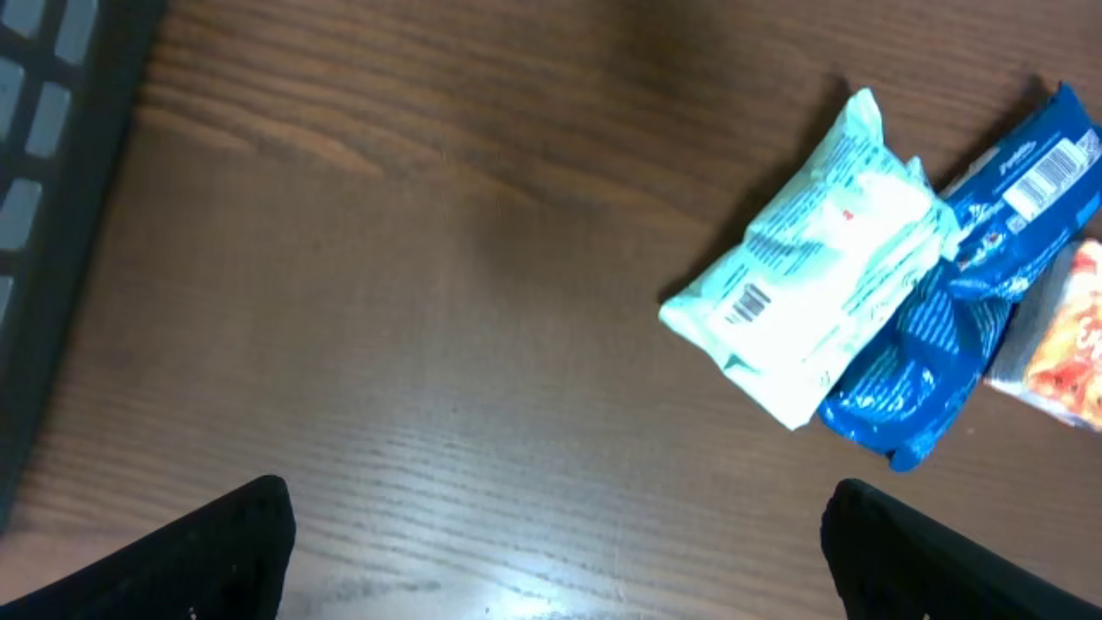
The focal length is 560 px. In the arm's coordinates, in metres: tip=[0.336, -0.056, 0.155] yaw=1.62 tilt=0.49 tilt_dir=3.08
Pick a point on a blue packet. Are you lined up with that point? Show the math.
Blue packet: at (1023, 198)
Spot straight below the gripper: (531, 393)
Gap right in the picture ≈ 0.211 m
Gap up in the picture ≈ 0.089 m
Picture right, in the arm's axes = (cos(yaw), sin(yaw)) = (cos(1.62), sin(1.62)) = (-0.049, 0.999)
Picture up, in the arm's axes = (-sin(yaw), cos(yaw)) = (-0.999, -0.049)
Move = gap right × picture right + gap up × picture up = 0.211 × (-0.049, 0.999) + 0.089 × (-0.999, -0.049) = (-0.099, 0.206) m
New position = tip + move = (0.336, -0.056) + (-0.099, 0.206) = (0.237, 0.150) m
Length of the move = √((-0.099)² + 0.206²) = 0.229 m
Lined up (within 0.02 m)? 0.229 ≥ 0.02, so no
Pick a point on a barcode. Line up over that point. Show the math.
Barcode: at (751, 303)
Spot straight below the gripper: (531, 393)
Gap right in the picture ≈ 0.093 m
Gap up in the picture ≈ 0.042 m
Picture right, in the arm's axes = (cos(yaw), sin(yaw)) = (cos(1.62), sin(1.62)) = (-0.049, 0.999)
Picture up, in the arm's axes = (-sin(yaw), cos(yaw)) = (-0.999, -0.049)
Move = gap right × picture right + gap up × picture up = 0.093 × (-0.049, 0.999) + 0.042 × (-0.999, -0.049) = (-0.047, 0.091) m
New position = tip + move = (0.336, -0.056) + (-0.047, 0.091) = (0.289, 0.035) m
Length of the move = √((-0.047)² + 0.091²) = 0.102 m
Lined up before moving (within 0.02 m)? 0.102 ≥ 0.02, so no
